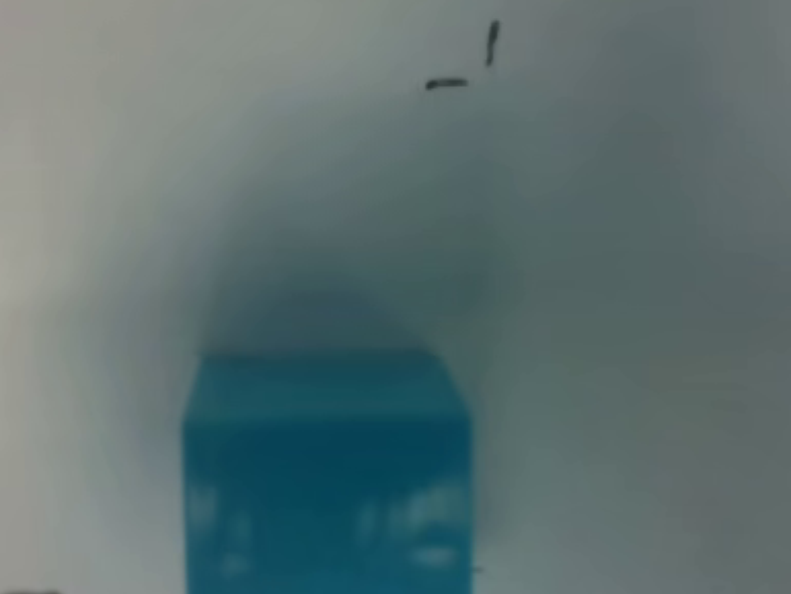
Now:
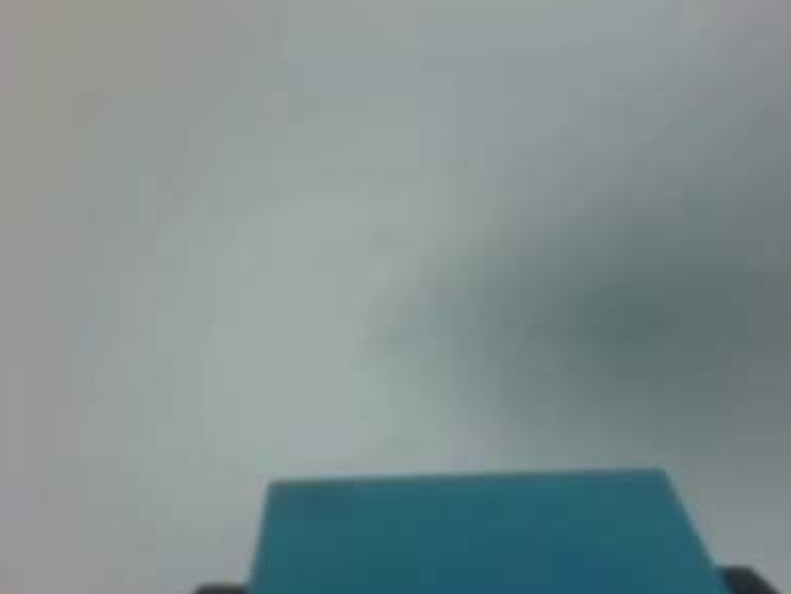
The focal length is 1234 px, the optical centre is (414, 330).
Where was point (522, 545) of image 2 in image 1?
moved
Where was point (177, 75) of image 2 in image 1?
out of view
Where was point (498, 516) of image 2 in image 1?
moved
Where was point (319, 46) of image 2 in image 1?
out of view
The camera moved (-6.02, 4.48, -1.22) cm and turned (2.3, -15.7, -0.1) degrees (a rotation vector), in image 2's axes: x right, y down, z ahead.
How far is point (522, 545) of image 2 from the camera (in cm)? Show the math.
Match in image 1: it moved, so can't triangulate
Depth by eye ≈ 11.5 cm
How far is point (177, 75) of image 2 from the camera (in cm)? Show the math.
Match in image 1: out of view, so can't triangulate
Depth by eye ≈ 23.7 cm
